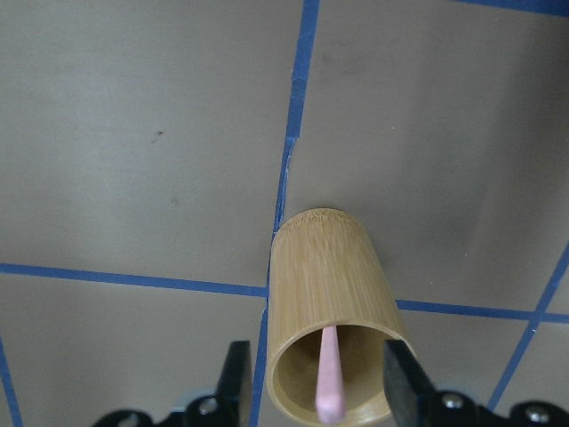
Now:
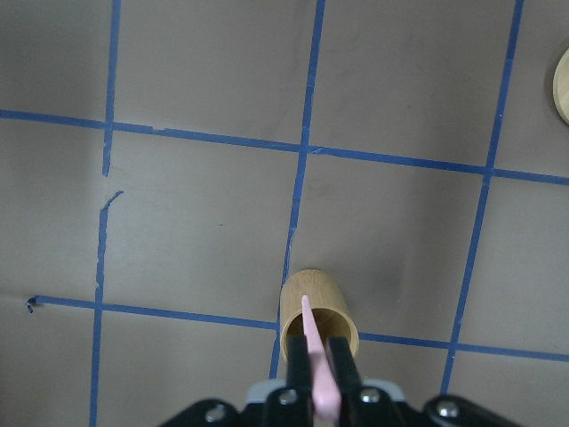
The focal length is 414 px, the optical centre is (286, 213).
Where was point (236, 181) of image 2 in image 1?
[180, 47]
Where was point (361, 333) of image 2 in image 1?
[397, 301]
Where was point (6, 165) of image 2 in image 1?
out of view
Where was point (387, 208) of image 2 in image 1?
[468, 100]
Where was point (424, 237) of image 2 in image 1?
[526, 154]
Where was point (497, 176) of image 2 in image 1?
out of view
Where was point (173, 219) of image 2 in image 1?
[71, 122]
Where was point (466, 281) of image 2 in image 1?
out of view
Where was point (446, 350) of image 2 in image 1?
[526, 322]
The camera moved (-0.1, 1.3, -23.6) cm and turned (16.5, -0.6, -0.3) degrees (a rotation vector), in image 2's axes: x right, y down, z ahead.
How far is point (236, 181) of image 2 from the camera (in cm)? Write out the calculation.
Match in image 1: (180, 47)
Lens distortion: small
With the camera's turn undone = (180, 47) rotated by (-16.5, 0.6, 0.3) degrees = (192, 174)
Parallax in x = 192 − 236 = -44 px
Pixels from centre = 192 − 286 = -94 px
Depth = (focal length × move right − pixels from centre × move ahead) ÷ parallax = (414 × (-0.1) − (-94) × (-23.6)) ÷ (-44) = (-41.4 − 2218.4) ÷ (-44) = -2259.8 ÷ (-44) = 51.4 cm
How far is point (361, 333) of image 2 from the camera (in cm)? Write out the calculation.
Match in image 1: (397, 301)
Lens distortion: small
With the camera's turn undone = (397, 301) rotated by (-16.5, 0.6, 0.3) degrees = (414, 439)
Parallax in y = 439 − 333 = 106 px
Pixels from centre = 439 − 213 = 226 px
Depth = (focal length × move down − pixels from centre × move ahead) ÷ parallax = (414 × 1.3 − 226 × (-23.6)) ÷ 106 = (538.2 − (-5333.6)) ÷ 106 = 5871.8 ÷ 106 = 55.4 cm
